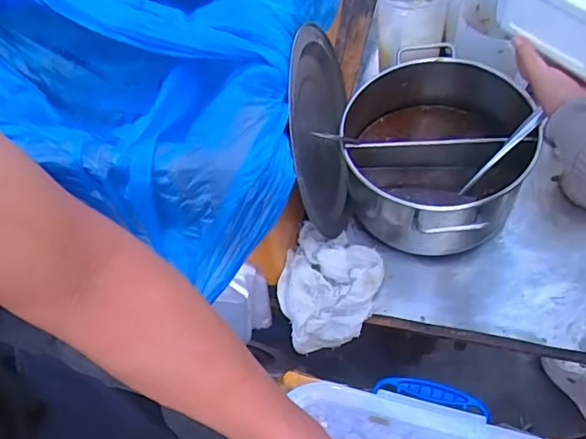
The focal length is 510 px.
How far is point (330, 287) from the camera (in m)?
0.78
